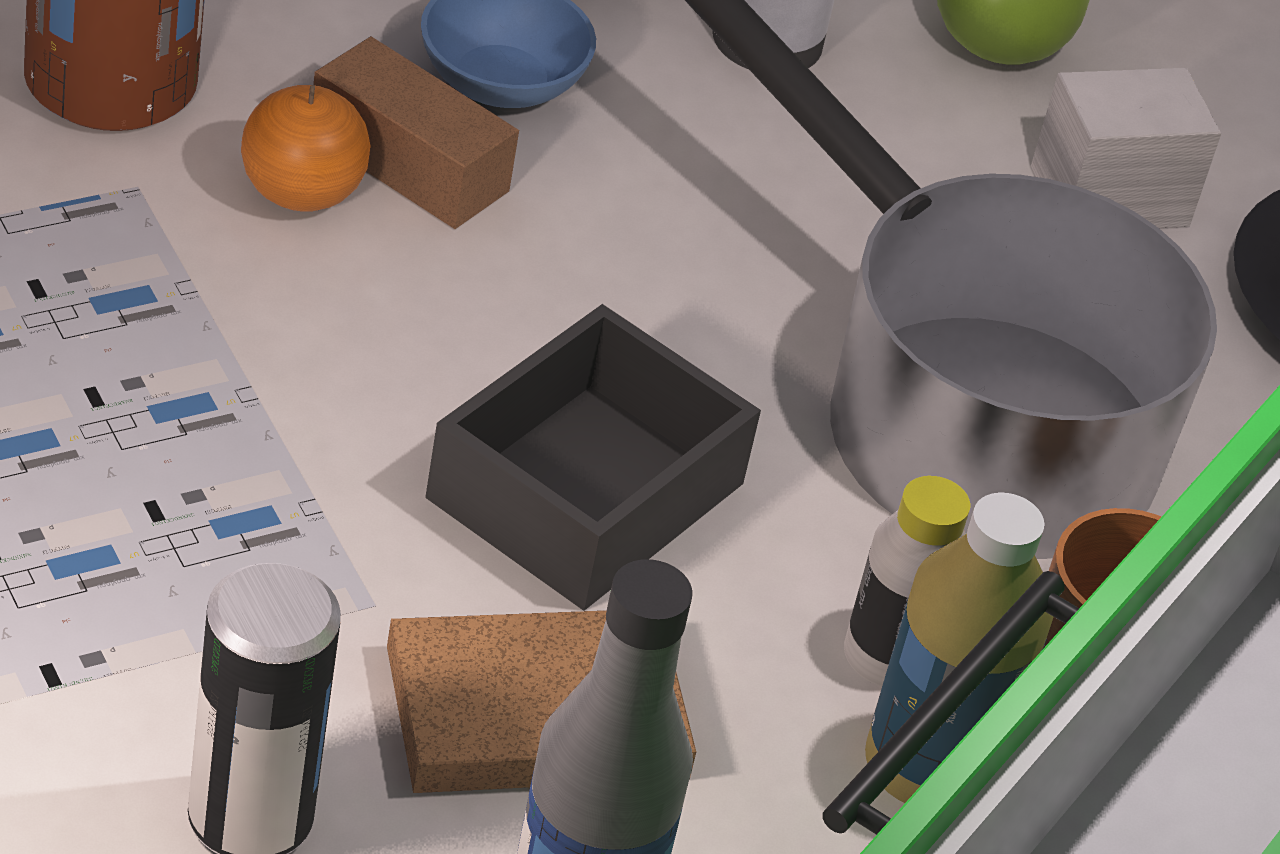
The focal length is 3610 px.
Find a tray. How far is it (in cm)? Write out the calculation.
Location: (591, 454)
Edge pixels: (482, 538), (697, 367)
Apparent span = √((697 − 482)² + (538 − 367)²) = 275 px
Real span ≈ 13.1 cm
Depth = focal length × real span ÷ apparent span = 3610 × 13.1 ÷ 275 = 172.0 cm
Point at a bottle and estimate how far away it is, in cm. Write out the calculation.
Location: (618, 731)
Edge pixels: (562, 702), (684, 726)
Apparent span = √((684 − 562)² + (726 − 702)²) = 124 px
Real span ≈ 4.7 cm
Depth = focal length × real span ÷ apparent span = 3610 × 4.7 ÷ 124 = 136.8 cm
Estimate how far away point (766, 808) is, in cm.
156.7
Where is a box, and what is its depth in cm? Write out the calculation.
Location: (1130, 140)
Edge pixels: (1048, 106), (1211, 160)
Apparent span = √((1211 − 1048)² + (160 − 106)²) = 172 px
Real span ≈ 8.9 cm
Depth = focal length × real span ÷ apparent span = 3610 × 8.9 ÷ 172 = 186.8 cm
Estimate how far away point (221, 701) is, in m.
1.44
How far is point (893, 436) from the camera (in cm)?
168.1
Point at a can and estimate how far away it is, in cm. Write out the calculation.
Location: (262, 709)
Edge pixels: (198, 703), (327, 716)
Apparent span = √((327 − 198)² + (716 − 703)²) = 130 px
Real span ≈ 5.2 cm
Depth = focal length × real span ÷ apparent span = 3610 × 5.2 ÷ 130 = 144.4 cm
